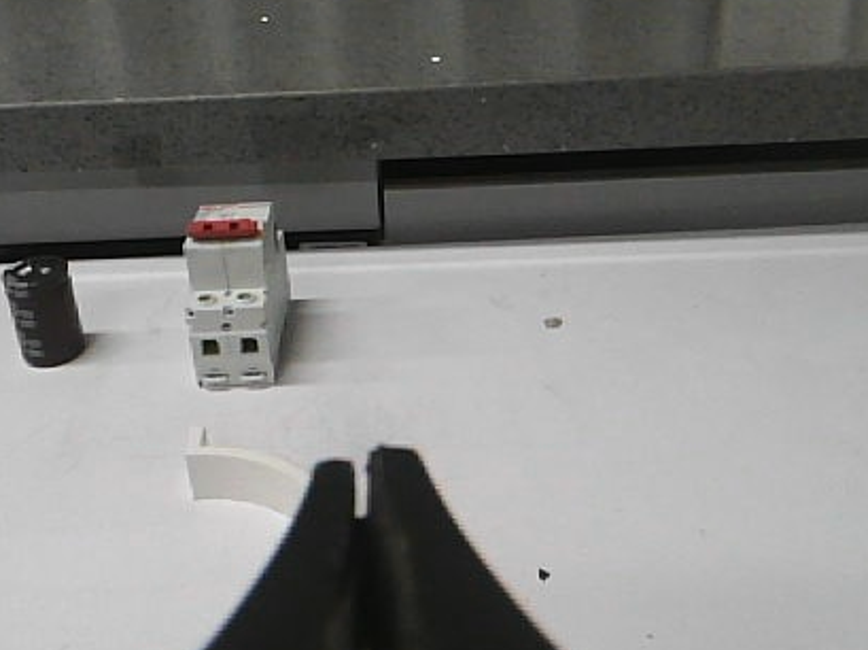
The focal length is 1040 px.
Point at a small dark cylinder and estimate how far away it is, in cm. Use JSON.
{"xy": [39, 289], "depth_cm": 47.9}
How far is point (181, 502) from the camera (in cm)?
40.8
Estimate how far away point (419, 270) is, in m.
0.563
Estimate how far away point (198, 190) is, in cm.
57.0
